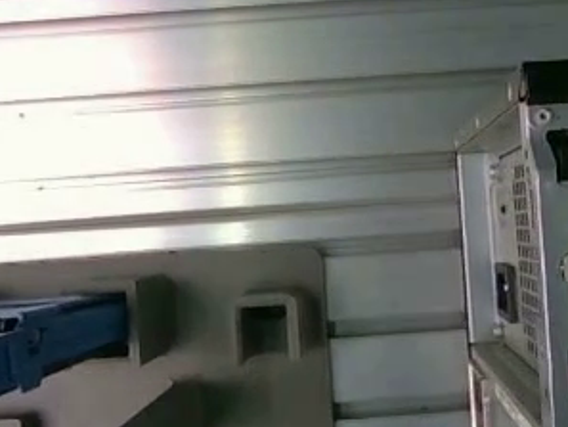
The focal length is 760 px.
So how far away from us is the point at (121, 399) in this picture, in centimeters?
38
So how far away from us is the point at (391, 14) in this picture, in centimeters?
37
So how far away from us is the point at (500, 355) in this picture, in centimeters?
32
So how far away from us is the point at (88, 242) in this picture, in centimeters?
39
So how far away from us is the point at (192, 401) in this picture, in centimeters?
37
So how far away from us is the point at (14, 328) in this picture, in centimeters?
25
